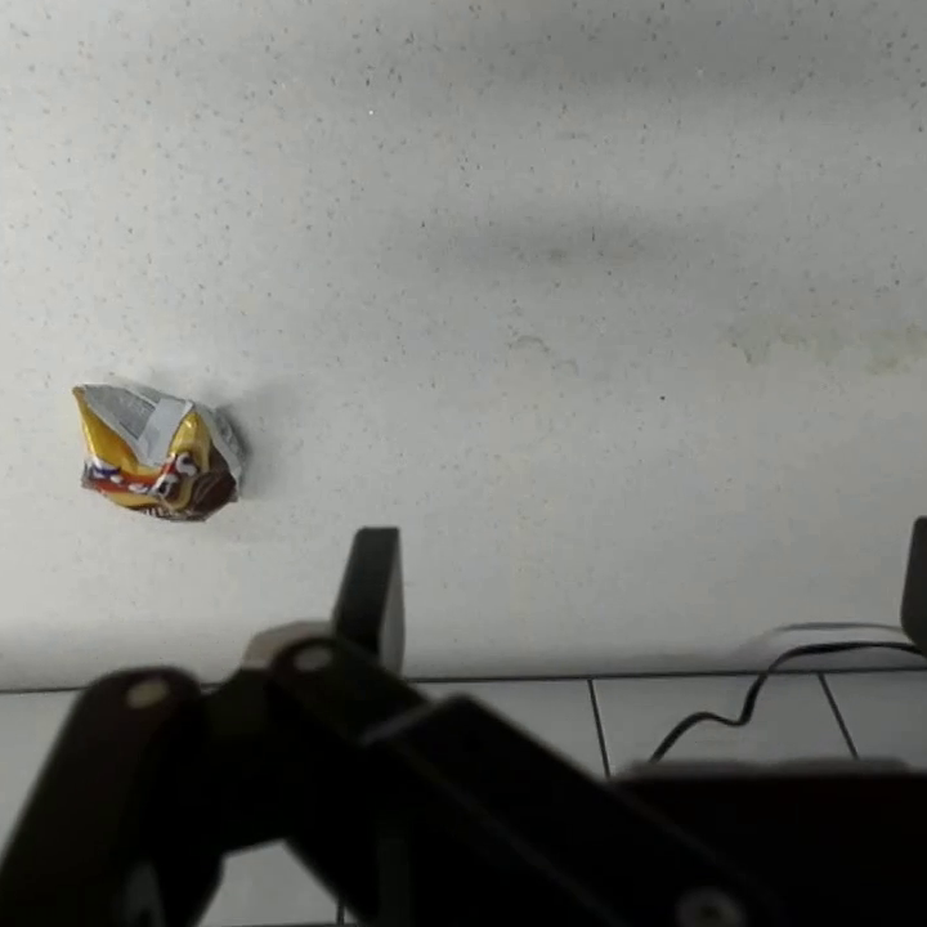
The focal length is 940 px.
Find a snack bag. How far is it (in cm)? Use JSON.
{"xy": [168, 461], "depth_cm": 53.5}
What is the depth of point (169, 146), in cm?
49.6
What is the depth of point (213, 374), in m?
0.589
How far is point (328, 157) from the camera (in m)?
0.505
